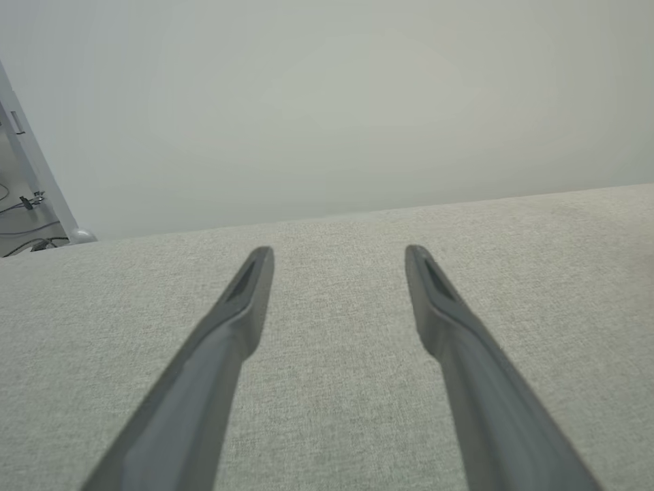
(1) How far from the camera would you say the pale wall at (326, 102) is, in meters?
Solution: The pale wall at (326, 102) sits about 0.508 meters away.
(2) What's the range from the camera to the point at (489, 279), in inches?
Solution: I'd estimate 10.3 inches.
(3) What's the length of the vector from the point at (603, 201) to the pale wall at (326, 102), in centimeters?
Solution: About 39.2 centimeters, straight-line.
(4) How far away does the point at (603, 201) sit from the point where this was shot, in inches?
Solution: Around 15.3 inches.
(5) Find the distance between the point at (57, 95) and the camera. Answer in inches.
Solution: The point at (57, 95) sits about 18.3 inches away.
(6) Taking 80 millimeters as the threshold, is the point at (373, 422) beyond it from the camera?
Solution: yep
